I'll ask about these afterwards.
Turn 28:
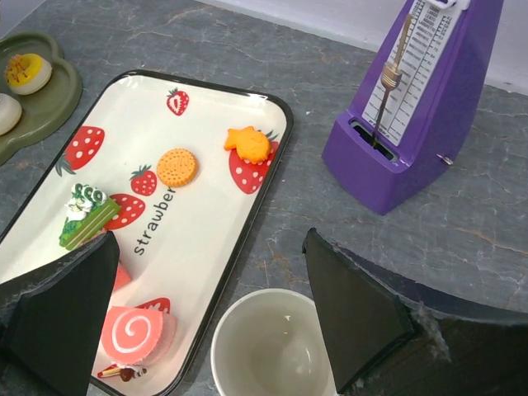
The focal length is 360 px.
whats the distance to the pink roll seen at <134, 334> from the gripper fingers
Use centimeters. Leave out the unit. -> 19.5
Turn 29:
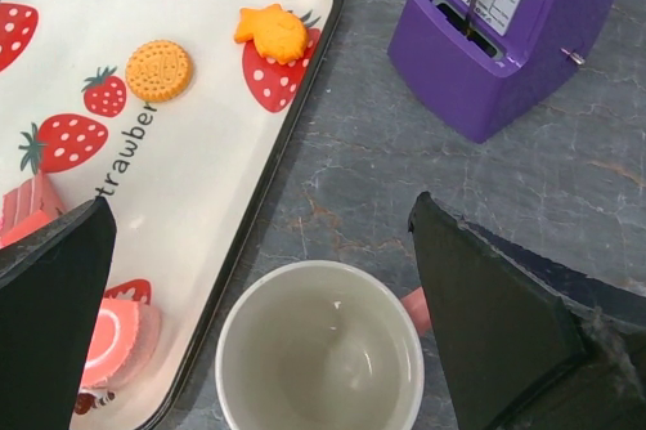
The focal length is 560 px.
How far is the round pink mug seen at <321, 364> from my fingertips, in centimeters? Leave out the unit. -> 16.1
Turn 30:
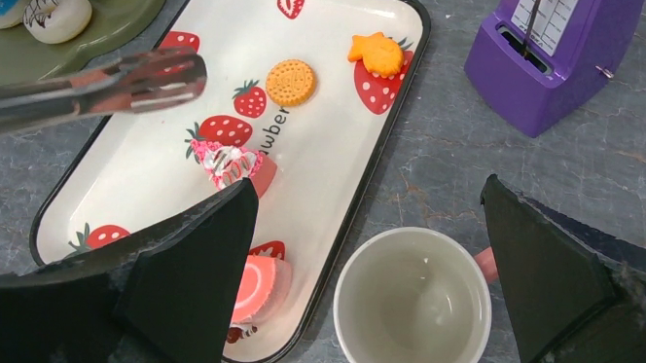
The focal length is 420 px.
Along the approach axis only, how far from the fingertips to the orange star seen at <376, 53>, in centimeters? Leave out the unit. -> 22.2
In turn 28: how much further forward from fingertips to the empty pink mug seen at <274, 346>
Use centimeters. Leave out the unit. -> 1.0
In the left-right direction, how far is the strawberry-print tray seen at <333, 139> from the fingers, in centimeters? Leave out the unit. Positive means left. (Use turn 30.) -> 3.4
